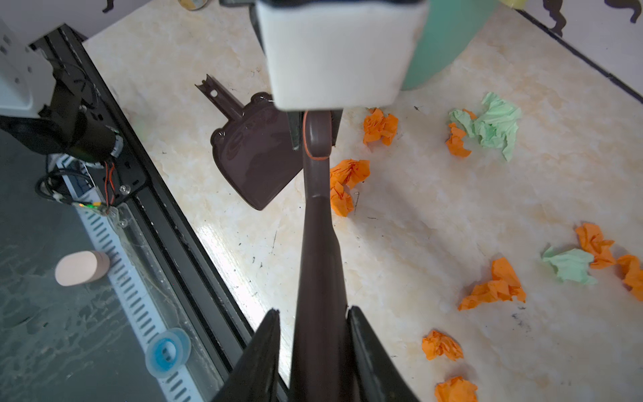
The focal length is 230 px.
Query: Scanning the image like a line of Arabic text, which would you come to first, the brown dustpan or the green wad?
Result: the green wad
Query: If the green wad were moved halfway toward the brown dustpan, would it then be right of the brown dustpan in the camera's view?
Result: yes
